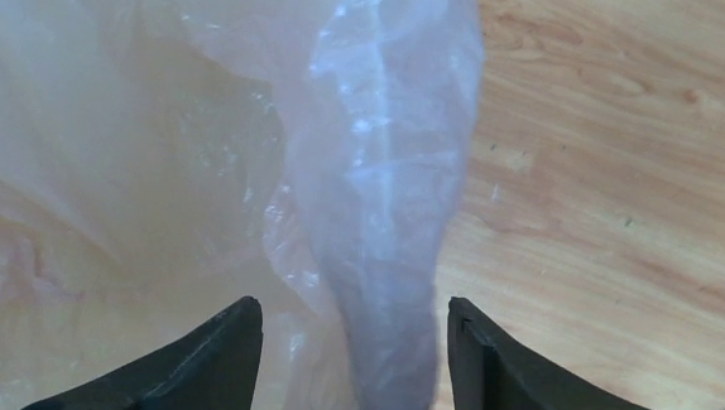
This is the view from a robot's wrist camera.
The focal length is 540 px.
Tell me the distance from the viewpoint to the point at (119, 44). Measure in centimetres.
About 35.2 centimetres from the camera.
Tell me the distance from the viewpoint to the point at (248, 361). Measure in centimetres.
About 12.9 centimetres from the camera.
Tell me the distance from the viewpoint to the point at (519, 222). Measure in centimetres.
About 35.5 centimetres from the camera.
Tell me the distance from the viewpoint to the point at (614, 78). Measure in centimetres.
About 34.6 centimetres from the camera.
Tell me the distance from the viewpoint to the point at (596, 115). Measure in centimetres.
About 34.8 centimetres from the camera.
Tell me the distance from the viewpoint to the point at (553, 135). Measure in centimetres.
About 34.9 centimetres from the camera.
